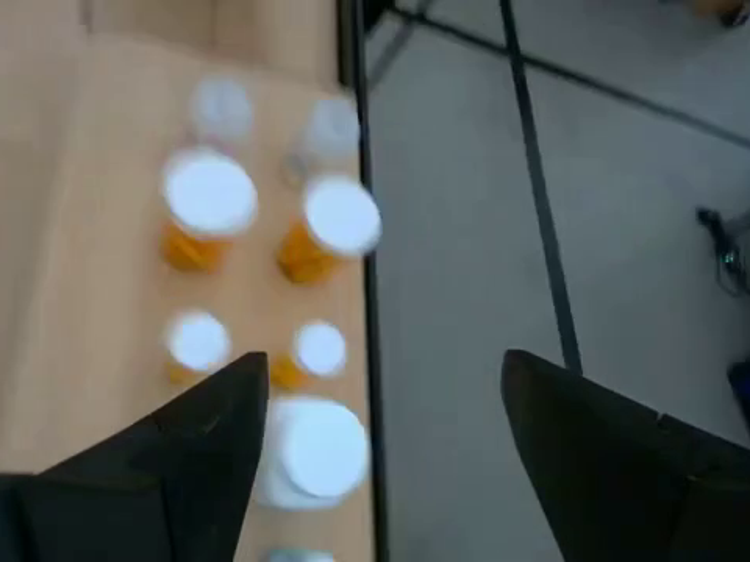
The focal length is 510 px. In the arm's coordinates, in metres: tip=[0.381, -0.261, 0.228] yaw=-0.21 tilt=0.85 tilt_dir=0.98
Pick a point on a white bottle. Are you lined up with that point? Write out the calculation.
White bottle: pixel (313, 459)
Going straight down, the gripper lands at: (214, 448)
Offset right in the image ≈ 0.025 m
Offset up in the image ≈ -0.011 m
Image right, in the arm's axes = (cos(yaw), sin(yaw)) = (cos(-0.21), sin(-0.21)) = (0.978, -0.208)
Image up, in the arm's axes = (-sin(yaw), cos(yaw)) = (0.208, 0.978)
Move = offset right × image right + offset up × image up = 0.025 × (0.978, -0.208) + (-0.011) × (0.208, 0.978) = (0.022, -0.016) m
New position = tip + move = (0.381, -0.261) + (0.022, -0.016) = (0.403, -0.277) m
Length of the move = √(0.022² + (-0.016)²) = 0.027 m
Lined up (within 0.02 m)? 0.027 ≥ 0.02, so no
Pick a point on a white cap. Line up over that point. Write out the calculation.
White cap: pixel (210, 192)
Going straight down, the gripper lands at: (214, 448)
Offset right in the image ≈ -0.027 m
Offset up in the image ≈ 0.112 m
Image right, in the arm's axes = (cos(yaw), sin(yaw)) = (cos(-0.21), sin(-0.21)) = (0.978, -0.208)
Image up, in the arm's axes = (-sin(yaw), cos(yaw)) = (0.208, 0.978)
Move = offset right × image right + offset up × image up = -0.027 × (0.978, -0.208) + 0.112 × (0.208, 0.978) = (-0.003, 0.115) m
New position = tip + move = (0.381, -0.261) + (-0.003, 0.115) = (0.378, -0.146) m
Length of the move = √((-0.003)² + 0.115²) = 0.115 m
Already lined up (within 0.02 m)? 0.115 ≥ 0.02, so no
